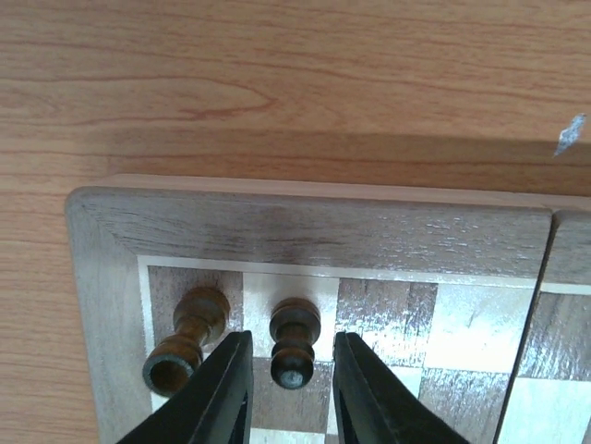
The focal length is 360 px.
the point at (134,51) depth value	11.6 centimeters.
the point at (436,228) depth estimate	10.3 centimeters.
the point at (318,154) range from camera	12.3 centimeters.
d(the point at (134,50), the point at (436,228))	11.0 centimeters.
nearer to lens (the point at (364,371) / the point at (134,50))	The point at (364,371).
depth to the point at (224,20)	11.2 centimeters.
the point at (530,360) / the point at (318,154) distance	9.5 centimeters.
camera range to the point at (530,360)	11.4 centimeters.
